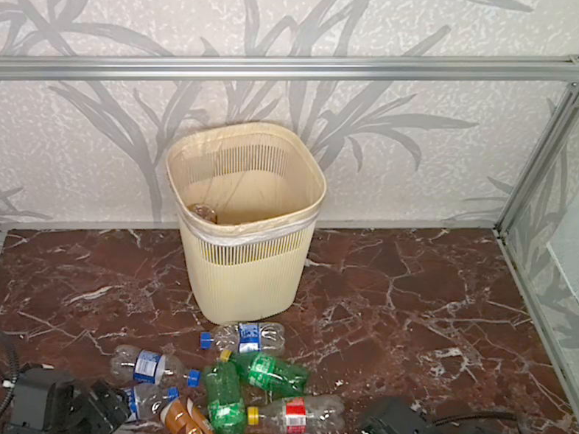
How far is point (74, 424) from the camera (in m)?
0.672
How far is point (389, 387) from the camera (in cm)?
98.5
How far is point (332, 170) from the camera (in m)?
1.182
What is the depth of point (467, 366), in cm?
101.1
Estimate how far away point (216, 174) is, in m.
1.051
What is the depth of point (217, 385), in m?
0.926
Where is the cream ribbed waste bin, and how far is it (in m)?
(249, 198), 1.105 m
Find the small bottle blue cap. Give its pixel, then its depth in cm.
(239, 337), 101.0 cm
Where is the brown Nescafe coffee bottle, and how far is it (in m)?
(186, 415), 0.883 m
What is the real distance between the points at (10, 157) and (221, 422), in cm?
70.1
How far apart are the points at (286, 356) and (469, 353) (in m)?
0.351
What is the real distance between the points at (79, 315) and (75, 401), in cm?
39.7
